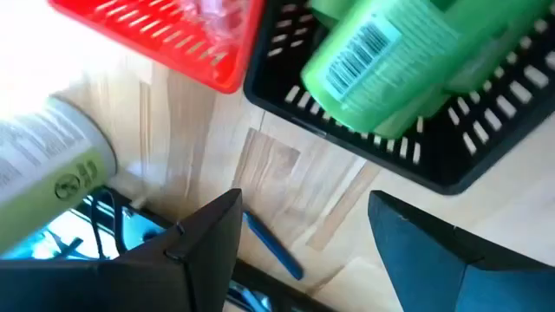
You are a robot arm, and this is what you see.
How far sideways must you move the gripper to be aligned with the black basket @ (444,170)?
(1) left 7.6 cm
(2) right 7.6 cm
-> (2) right 7.6 cm
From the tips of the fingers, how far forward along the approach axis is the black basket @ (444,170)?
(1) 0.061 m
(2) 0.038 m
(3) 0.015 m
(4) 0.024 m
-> (2) 0.038 m
